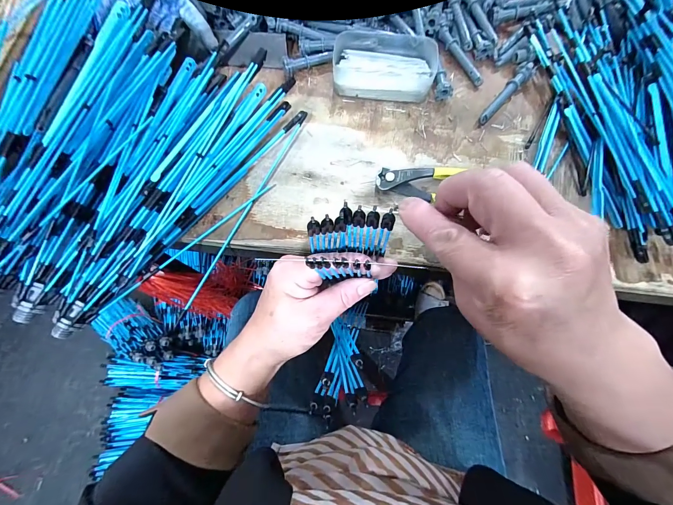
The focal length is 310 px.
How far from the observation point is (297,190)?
1.117 ft

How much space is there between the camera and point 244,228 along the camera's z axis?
1.064 ft

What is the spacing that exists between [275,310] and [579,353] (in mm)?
172

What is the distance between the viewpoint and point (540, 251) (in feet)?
0.408

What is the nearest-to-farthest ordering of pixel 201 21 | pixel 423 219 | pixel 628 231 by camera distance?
pixel 423 219, pixel 628 231, pixel 201 21

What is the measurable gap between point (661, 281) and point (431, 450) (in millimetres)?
311

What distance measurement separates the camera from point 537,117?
0.372 metres

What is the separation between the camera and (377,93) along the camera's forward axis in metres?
0.369

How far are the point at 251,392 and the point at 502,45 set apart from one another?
19.72 inches

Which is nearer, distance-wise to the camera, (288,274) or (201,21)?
(288,274)

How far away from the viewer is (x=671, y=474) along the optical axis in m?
0.154

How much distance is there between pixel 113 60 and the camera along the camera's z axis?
284mm

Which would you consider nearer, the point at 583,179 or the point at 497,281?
the point at 497,281

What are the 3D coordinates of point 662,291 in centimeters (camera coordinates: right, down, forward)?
(32.2, 3.9, 30.4)

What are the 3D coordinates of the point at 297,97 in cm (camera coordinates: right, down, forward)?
(-4.8, -19.1, 37.8)

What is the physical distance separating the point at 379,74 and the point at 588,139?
246 millimetres

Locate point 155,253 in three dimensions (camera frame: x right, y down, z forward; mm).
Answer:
(-175, 1, 298)

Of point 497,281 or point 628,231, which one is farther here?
point 628,231

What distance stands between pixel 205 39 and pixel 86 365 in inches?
44.89

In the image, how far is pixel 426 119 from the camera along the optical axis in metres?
0.370

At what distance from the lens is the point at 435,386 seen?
416mm

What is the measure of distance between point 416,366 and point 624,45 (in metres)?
0.481

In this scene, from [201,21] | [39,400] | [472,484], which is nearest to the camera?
[472,484]
